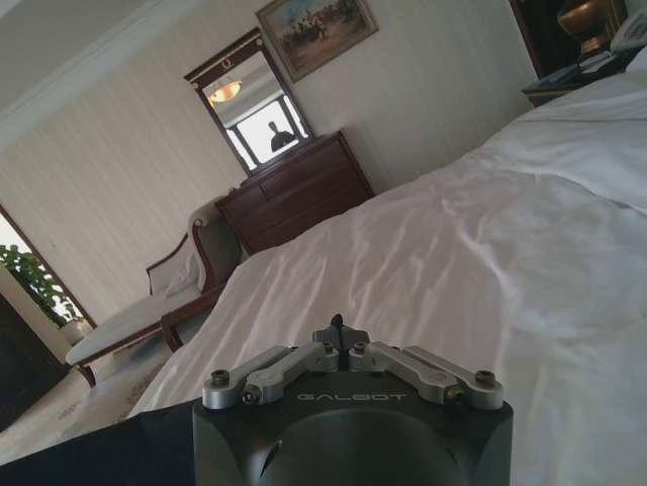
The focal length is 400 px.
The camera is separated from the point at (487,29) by 3.08 m.
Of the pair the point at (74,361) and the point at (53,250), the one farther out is the point at (53,250).
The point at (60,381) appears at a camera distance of 4.40 m.
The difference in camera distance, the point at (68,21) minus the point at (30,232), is -1.04 m.
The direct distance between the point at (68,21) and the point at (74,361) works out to 2.75 m.
